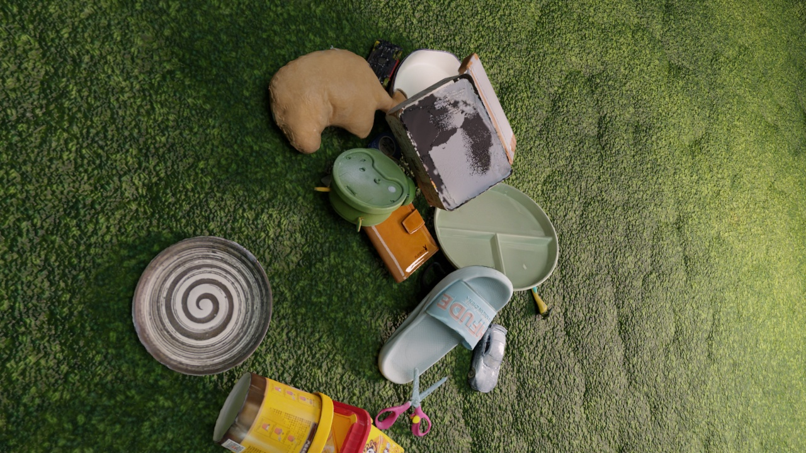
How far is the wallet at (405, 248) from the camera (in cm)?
92.6
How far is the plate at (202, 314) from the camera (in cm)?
75.2
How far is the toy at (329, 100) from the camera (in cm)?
86.6
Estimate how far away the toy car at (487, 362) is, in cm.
101.5
